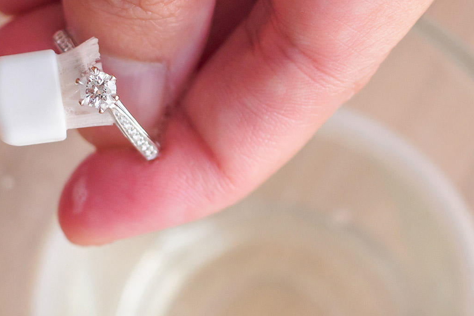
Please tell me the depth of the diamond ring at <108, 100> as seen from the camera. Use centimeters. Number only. 10.8
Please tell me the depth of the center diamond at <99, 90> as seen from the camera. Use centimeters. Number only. 10.7
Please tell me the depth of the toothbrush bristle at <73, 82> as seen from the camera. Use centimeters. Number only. 10.7
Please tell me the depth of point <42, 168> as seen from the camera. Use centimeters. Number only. 15.0
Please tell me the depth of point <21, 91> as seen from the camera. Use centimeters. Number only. 10.0
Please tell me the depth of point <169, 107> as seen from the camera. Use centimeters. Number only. 12.9
